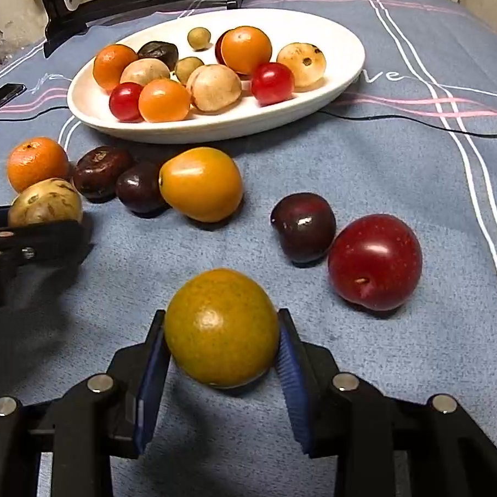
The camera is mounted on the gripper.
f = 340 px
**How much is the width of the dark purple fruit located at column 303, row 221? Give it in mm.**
about 26 millimeters

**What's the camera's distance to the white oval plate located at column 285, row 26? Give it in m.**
about 0.305 meters

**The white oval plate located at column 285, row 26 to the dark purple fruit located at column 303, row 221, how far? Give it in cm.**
about 27.2 centimeters

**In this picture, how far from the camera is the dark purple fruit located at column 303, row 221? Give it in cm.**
about 14.1 centimeters

